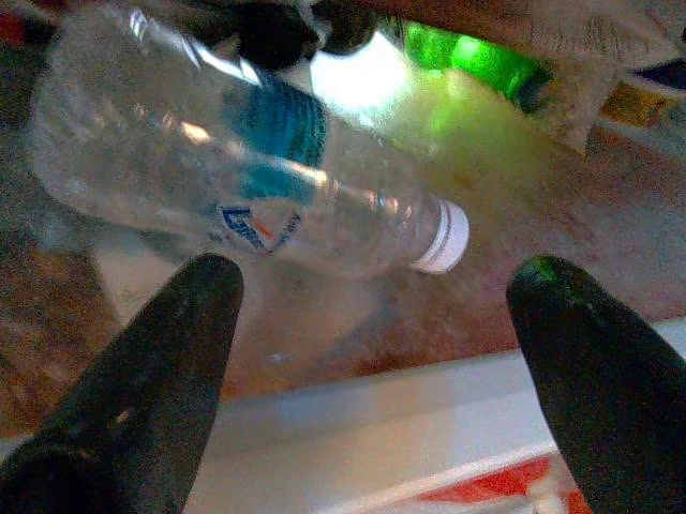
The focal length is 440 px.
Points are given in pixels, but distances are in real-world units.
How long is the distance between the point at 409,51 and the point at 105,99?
315 mm

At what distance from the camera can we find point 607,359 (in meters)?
0.07

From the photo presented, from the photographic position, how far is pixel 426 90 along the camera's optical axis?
1.121ft

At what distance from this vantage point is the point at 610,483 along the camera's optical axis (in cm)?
6.7

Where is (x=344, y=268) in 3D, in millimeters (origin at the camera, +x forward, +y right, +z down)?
(150, 0, 4)

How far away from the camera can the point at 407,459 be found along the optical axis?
12.6 centimetres

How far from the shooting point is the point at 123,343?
66 mm

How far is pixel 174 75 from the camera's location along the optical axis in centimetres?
11.4

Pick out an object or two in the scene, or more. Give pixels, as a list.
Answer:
- clear plastic water bottle [236, 170]

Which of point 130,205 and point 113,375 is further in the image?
point 130,205

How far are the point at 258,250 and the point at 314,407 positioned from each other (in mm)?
51

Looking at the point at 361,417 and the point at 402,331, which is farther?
the point at 402,331

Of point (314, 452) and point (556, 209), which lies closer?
point (314, 452)

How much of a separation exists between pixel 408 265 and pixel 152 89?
0.10 metres

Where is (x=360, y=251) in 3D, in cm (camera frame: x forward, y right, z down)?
(14.8, 0.5, -0.1)

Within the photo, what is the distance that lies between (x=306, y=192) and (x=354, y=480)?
0.08 m

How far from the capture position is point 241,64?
130 mm

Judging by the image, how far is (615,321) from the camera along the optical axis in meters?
0.07
